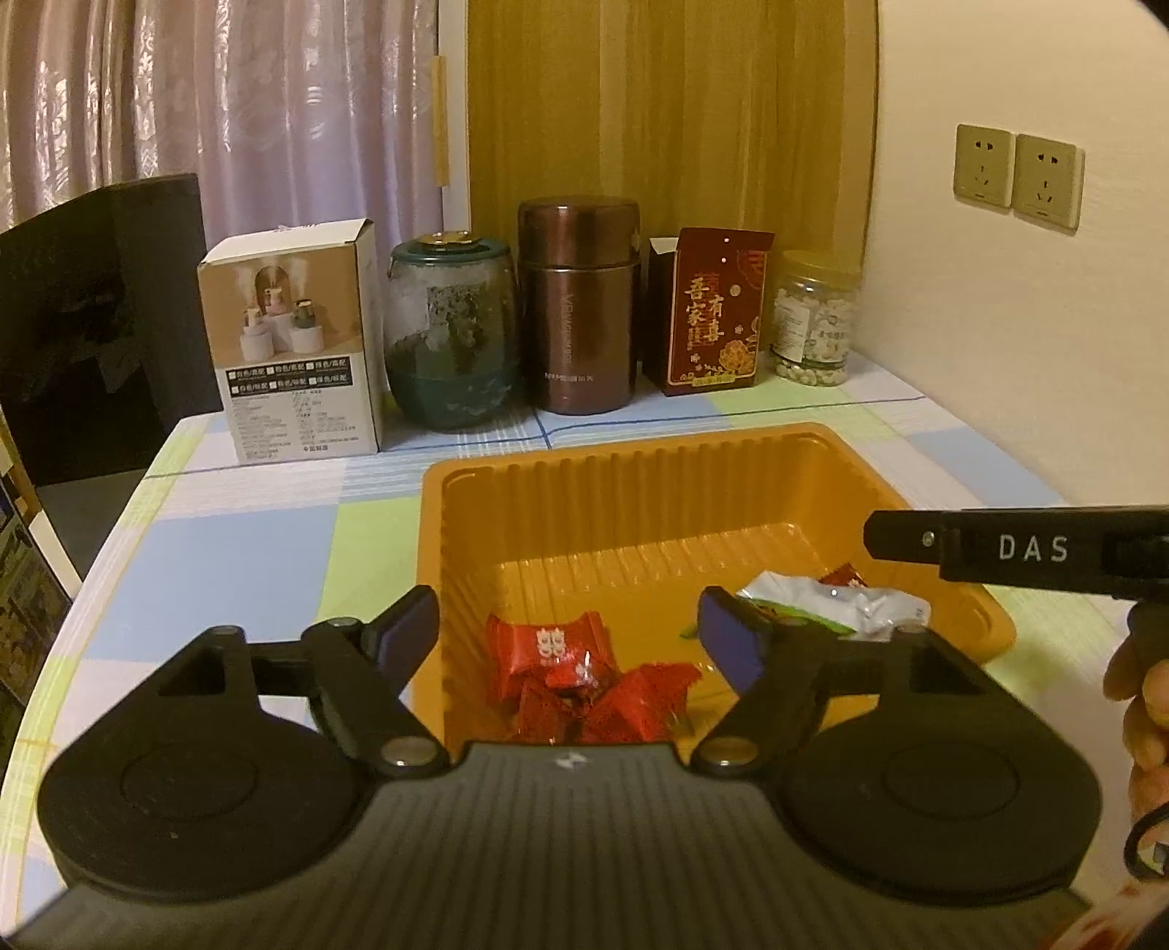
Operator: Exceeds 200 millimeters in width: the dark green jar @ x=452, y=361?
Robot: No.
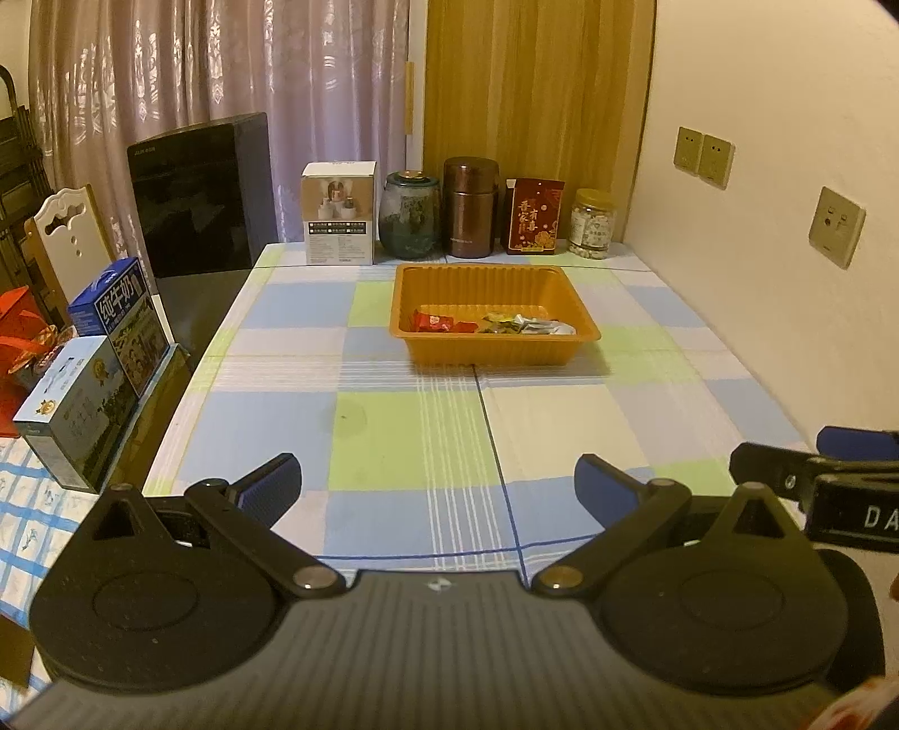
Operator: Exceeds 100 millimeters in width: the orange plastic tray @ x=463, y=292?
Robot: Yes.
